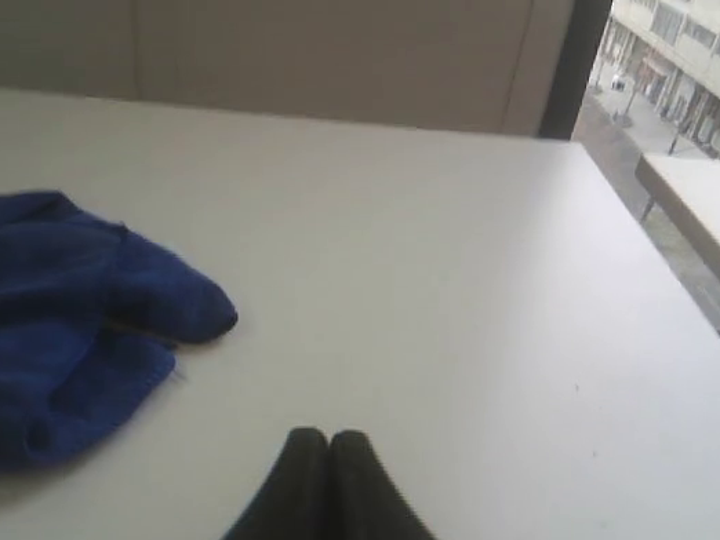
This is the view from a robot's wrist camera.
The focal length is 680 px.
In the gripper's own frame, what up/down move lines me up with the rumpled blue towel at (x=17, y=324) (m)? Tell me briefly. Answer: Go 0.072 m down.
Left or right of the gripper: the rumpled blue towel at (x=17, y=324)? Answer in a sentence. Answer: To line up with the rumpled blue towel at (x=17, y=324), the gripper must shift left.
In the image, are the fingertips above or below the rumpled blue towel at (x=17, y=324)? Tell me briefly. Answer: The fingertips appear below the rumpled blue towel at (x=17, y=324) in the image.
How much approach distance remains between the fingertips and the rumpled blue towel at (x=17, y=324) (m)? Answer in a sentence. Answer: To be level with the rumpled blue towel at (x=17, y=324), the gripper must still advance 0.249 m.
